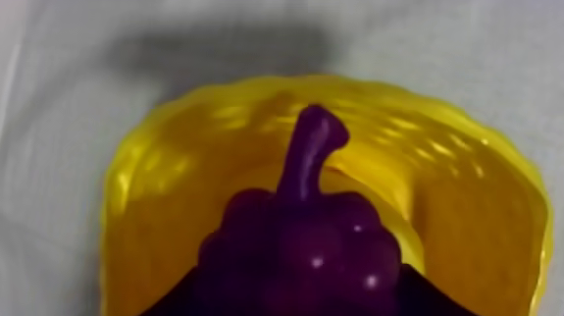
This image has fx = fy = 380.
<question>Judging from the image, how far is pixel (360, 10) from pixel (560, 267) (cm)?</question>
<answer>25.8 centimeters</answer>
<question>quick q: pixel (360, 10) under 50 centimeters from the cam?</question>
<answer>Yes</answer>
<question>Looking at this photo, what's the depth of pixel (443, 190) (cm)?</question>
<answer>20.2 centimeters</answer>
<question>For this image, determine the depth of pixel (95, 7). (in cm)</question>
<answer>27.3 centimeters</answer>
<question>Work out how far pixel (20, 66) is from the camera's viewpoint. (in cm)</question>
<answer>28.3 centimeters</answer>
<question>Please report the distance between the lens and pixel (119, 21). (in cm)</question>
<answer>27.1 centimeters</answer>
<question>Estimate the camera's range to pixel (560, 267). (in cm)</question>
<answer>23.6 centimeters</answer>
<question>So how far away from us is pixel (20, 16) in this picture (cm)?</question>
<answer>28.3 centimeters</answer>
